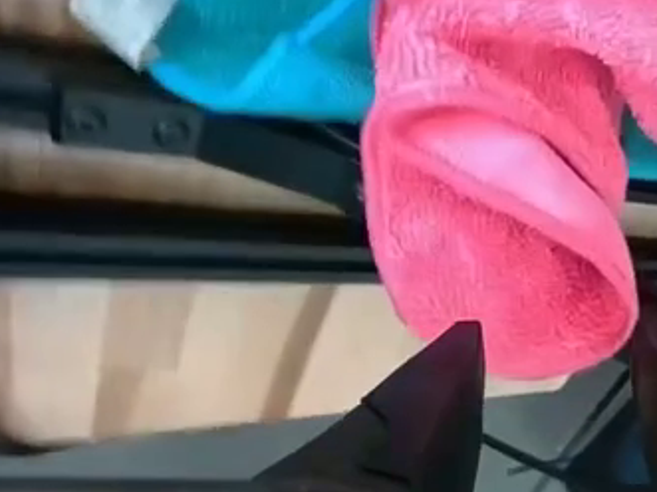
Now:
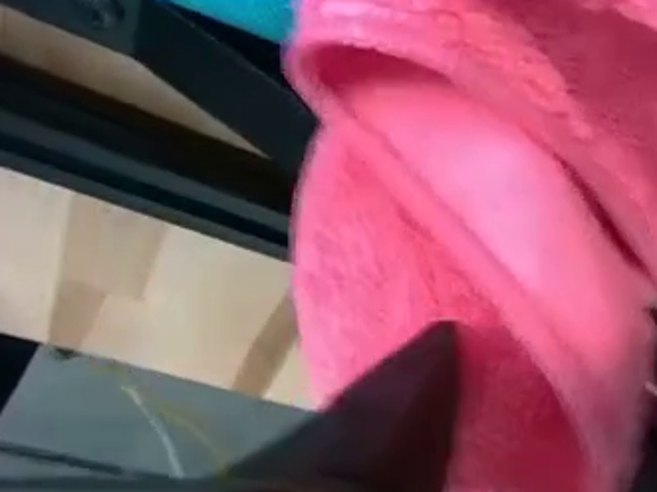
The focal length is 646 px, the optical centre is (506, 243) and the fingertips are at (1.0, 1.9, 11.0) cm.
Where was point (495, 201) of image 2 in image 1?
[517, 172]
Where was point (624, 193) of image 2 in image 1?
[575, 146]
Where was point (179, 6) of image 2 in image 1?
[240, 114]
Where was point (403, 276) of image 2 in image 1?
[460, 240]
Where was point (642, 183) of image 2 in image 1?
[580, 138]
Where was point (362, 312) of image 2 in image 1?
[444, 270]
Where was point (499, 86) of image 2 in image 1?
[504, 105]
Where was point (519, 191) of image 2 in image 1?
[528, 162]
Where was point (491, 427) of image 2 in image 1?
[550, 307]
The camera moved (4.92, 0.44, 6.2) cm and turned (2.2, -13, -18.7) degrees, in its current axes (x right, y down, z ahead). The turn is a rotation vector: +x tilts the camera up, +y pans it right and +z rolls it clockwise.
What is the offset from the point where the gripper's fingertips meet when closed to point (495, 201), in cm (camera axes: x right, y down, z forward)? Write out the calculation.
Match in image 1: (517, 172)
Lens distortion: small
Without the rotation = (517, 172) rotated by (-2.2, 13, 18.7) degrees = (683, 226)
Parallax in x = 683 - 495 = 188 px
Pixels from centre = 683 - 506 = 177 px
Depth = (focal length * move right - pixels from centre * move ahead) / parallax = (646 * 4.92 - 177 * 6.2) / 188 = (3178.32 - 1097.4) / 188 = 2080.92 / 188 = 11.1 cm
Right of the camera = (x - centre x) * depth / focal length = (495 - 506) * 11.1 / 646 = -0.2 cm
Down from the camera = (y - centre y) * depth / focal length = (201 - 243) * 11.1 / 646 = -0.7 cm
From the fingertips = (right, down, depth) - fingertips = (-0.2, -0.7, 11.1) - (1.0, 1.9, 11.0) = (-1.2, -2.6, 0.1) cm
Between the fingers? no
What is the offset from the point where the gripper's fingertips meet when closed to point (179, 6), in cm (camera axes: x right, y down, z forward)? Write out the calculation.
Match in image 1: (240, 114)
Lens distortion: small
Without the rotation = (240, 114) rotated by (-2.2, 13, 18.7) degrees = (445, 95)
Parallax in x = 445 - 179 = 266 px
Pixels from centre = 445 - 506 = -61 px
Depth = (focal length * move right - pixels from centre * move ahead) / parallax = (646 * 4.92 - (-61) * 6.2) / 266 = (3178.32 - (-378.2)) / 266 = 3556.52 / 266 = 13.4 cm
Right of the camera = (x - centre x) * depth / focal length = (179 - 506) * 13.4 / 646 = -6.8 cm
Down from the camera = (y - centre y) * depth / focal length = (6 - 243) * 13.4 / 646 = -4.9 cm
From the fingertips = (right, down, depth) - fingertips = (-6.8, -4.9, 13.4) - (1.0, 1.9, 11.0) = (-7.8, -6.8, 2.4) cm
Between the fingers? no
